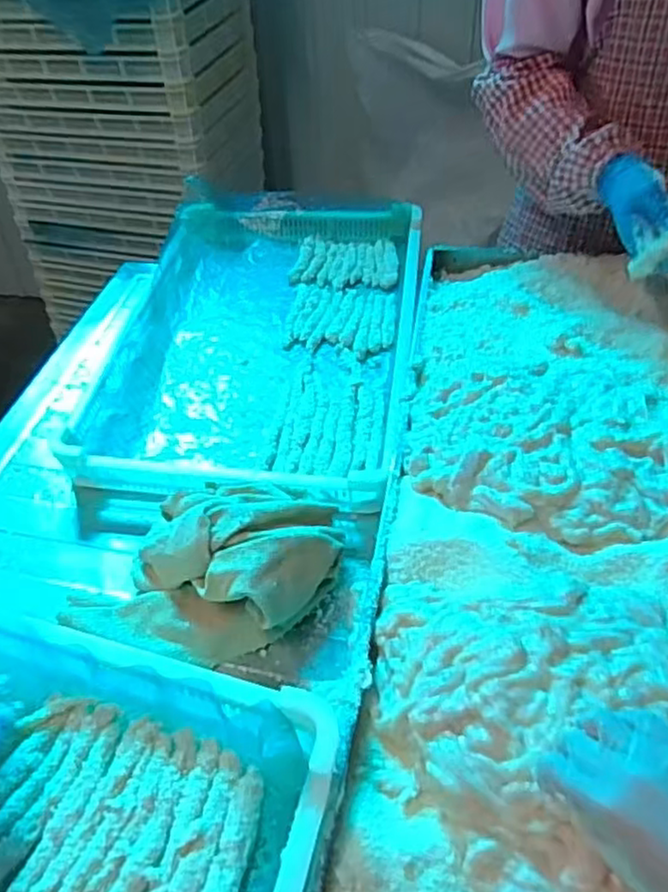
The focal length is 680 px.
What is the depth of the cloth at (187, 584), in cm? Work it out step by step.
Edge pixels: (67, 608), (315, 608)
Real size ≈ 23.8 cm
Size in the image = 315 - 67 = 248 px
Distance = focal length * real size / size in the image = 680 * 23.8 / 248 = 65.3 cm
